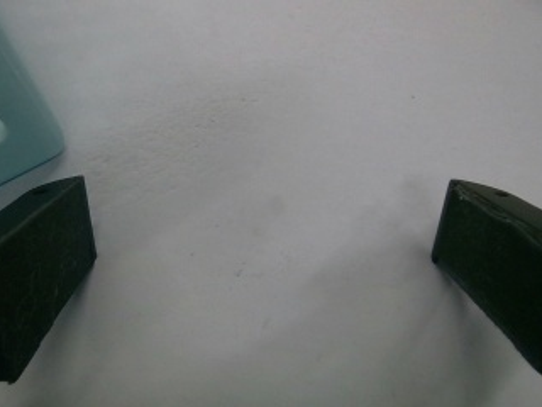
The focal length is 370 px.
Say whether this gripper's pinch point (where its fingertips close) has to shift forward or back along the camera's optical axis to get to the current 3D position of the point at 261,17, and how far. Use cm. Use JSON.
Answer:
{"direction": "forward", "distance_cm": 2.8}

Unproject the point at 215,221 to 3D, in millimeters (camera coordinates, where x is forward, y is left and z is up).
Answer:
(101, 15, -5)

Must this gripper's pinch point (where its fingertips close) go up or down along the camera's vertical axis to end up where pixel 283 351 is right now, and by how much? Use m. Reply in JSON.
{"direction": "down", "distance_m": 0.034}

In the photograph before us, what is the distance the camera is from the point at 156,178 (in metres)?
0.10

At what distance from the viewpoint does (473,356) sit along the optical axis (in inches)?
3.67

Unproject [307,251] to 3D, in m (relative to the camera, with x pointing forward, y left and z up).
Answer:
(0.100, -0.010, -0.013)

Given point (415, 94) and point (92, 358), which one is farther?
point (415, 94)

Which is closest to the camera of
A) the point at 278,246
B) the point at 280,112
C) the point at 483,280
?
the point at 483,280

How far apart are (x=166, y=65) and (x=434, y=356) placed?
119 millimetres

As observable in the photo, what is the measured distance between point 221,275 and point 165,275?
1.4 cm

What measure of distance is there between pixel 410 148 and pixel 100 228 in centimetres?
9.6

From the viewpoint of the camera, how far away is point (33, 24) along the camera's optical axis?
0.13 meters

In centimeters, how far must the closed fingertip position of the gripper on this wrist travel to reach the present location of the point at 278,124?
2.8

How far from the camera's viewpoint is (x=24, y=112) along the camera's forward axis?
0.08 metres

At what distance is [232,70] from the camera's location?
12.7 centimetres

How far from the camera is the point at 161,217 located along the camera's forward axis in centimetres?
10.0

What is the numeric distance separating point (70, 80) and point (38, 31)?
0.03 metres

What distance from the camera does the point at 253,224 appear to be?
102 millimetres

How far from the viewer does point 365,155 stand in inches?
4.59

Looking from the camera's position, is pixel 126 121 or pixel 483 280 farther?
pixel 126 121

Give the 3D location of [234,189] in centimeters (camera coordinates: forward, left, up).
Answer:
(10.7, 1.1, 0.4)

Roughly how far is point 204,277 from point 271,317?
20 mm

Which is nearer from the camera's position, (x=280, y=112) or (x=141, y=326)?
(x=141, y=326)

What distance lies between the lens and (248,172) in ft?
0.36

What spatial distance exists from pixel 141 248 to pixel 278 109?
62 mm

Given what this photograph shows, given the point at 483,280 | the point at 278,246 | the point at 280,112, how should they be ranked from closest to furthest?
the point at 483,280
the point at 278,246
the point at 280,112

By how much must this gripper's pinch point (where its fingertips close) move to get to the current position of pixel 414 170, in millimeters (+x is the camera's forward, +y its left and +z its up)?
(4, -43, 12)
